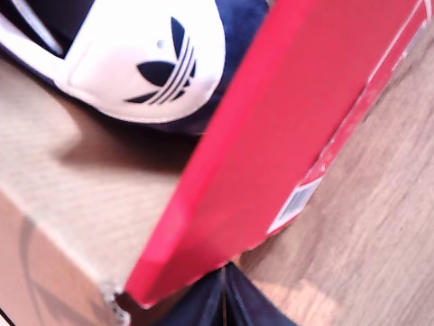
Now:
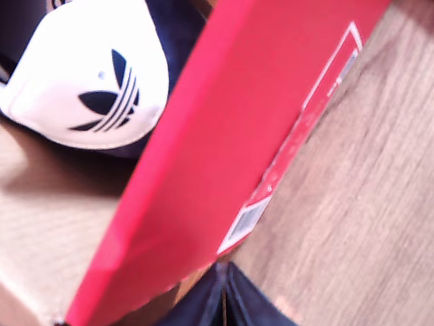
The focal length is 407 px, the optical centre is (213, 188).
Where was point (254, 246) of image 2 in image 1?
[302, 228]
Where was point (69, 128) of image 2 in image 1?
[125, 100]
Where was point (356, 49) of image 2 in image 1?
[426, 20]
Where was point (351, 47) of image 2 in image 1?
[421, 18]
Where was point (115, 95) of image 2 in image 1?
[173, 65]
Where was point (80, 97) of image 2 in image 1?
[138, 66]
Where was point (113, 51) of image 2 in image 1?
[172, 18]
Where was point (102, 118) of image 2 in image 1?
[158, 90]
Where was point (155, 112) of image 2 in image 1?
[211, 85]
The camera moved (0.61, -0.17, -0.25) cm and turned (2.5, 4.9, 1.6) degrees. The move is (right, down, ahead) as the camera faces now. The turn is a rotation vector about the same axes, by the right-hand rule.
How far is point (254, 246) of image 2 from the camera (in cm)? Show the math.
In image 1: (302, 228)
Lens distortion: small
With the camera's turn undone = (302, 228) rotated by (-2.5, -4.9, -1.6) degrees = (268, 243)
Parallax in x = 268 − 254 = 14 px
Pixels from centre = 268 − 213 = 55 px
Depth = (focal length × move right − pixels from centre × move ahead) / parallax = (407 × 0.61 − 55 × (-0.25)) / 14 = (248.27 − (-13.75)) / 14 = 262.02 / 14 = 18.7 cm
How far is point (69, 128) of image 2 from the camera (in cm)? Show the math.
In image 1: (125, 100)
Lens distortion: small
With the camera's turn undone = (125, 100) rotated by (-2.5, -4.9, -1.6) degrees = (86, 120)
Parallax in x = 86 − 69 = 17 px
Pixels from centre = 86 − 213 = -127 px
Depth = (focal length × move right − pixels from centre × move ahead) / parallax = (407 × 0.61 − (-127) × (-0.25)) / 17 = (248.27 − 31.75) / 17 = 216.52 / 17 = 12.7 cm
